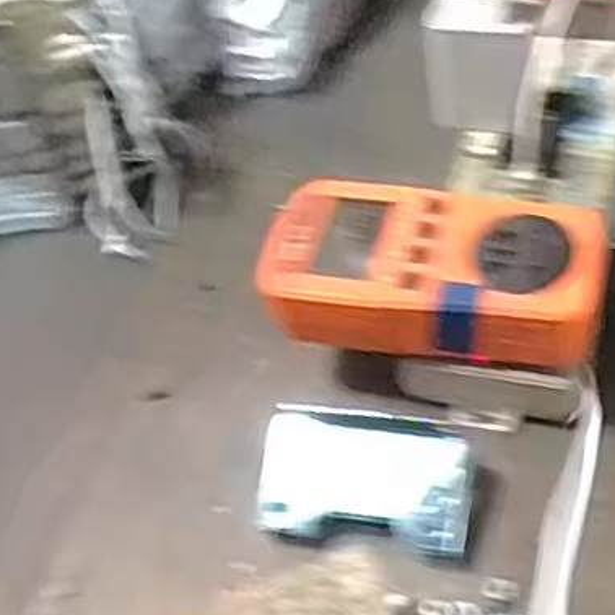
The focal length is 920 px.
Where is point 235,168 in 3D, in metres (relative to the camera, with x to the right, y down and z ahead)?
(-0.037, -0.074, 0.498)

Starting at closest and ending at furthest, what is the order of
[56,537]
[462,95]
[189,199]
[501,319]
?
[501,319], [56,537], [462,95], [189,199]

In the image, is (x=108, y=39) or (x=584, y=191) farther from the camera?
(x=108, y=39)

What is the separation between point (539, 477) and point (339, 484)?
0.079m

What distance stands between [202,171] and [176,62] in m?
0.091

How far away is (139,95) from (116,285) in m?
0.099

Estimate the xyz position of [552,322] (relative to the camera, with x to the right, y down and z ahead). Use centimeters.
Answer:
(9.1, 0.6, 33.1)

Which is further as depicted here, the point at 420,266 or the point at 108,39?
the point at 108,39

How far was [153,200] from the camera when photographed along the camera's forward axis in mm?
494

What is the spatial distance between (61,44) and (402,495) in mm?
265

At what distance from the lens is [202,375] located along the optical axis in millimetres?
421

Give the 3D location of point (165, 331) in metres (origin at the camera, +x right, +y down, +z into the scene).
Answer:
(-0.065, 0.011, 0.437)

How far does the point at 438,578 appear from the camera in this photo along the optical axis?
333 mm

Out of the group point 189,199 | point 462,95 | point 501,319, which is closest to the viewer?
point 501,319

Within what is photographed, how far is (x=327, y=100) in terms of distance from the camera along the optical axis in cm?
55.3

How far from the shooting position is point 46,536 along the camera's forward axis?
0.377 m

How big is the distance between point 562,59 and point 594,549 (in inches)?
9.68

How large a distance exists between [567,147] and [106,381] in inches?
9.47

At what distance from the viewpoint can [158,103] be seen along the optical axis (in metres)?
0.480

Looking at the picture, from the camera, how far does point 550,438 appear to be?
0.362 meters

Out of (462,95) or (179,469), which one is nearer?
(179,469)

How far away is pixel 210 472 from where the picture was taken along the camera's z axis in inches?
15.36

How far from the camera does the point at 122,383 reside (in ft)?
1.385
